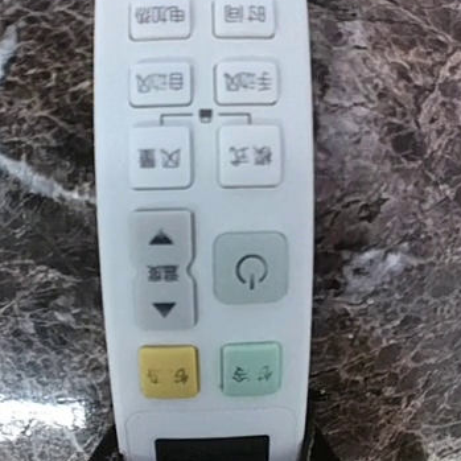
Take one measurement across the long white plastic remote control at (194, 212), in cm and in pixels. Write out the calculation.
True span ~ 3.7 cm
Edge pixels: (98, 212), (312, 212)
Span in the image = 312 - 98 = 214 px
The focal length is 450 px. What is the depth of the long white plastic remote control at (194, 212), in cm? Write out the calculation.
Depth = focal length * true span / span in the image = 450 * 3.7 / 214 = 7.8 cm
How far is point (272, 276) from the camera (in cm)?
7.7
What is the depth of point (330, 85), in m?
0.089
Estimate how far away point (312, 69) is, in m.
0.088
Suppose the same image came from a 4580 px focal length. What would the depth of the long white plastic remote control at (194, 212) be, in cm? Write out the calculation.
Depth = focal length * true span / span in the image = 4580 * 3.7 / 214 = 79.2 cm
